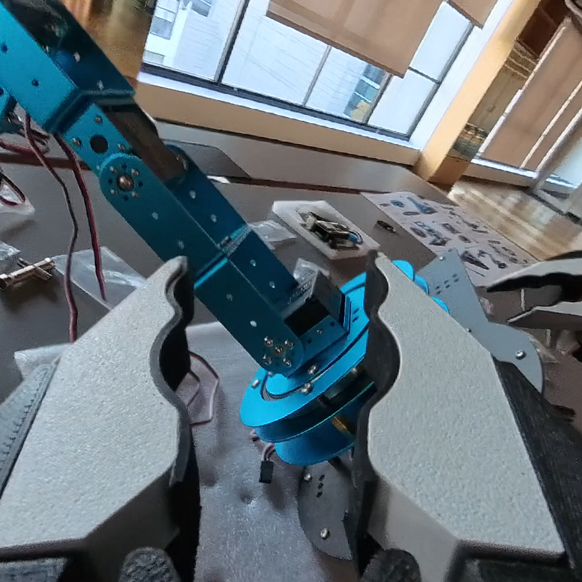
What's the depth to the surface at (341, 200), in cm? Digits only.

82.7

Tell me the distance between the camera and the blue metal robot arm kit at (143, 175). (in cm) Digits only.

21.2

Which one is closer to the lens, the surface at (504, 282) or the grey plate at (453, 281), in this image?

grey plate at (453, 281)

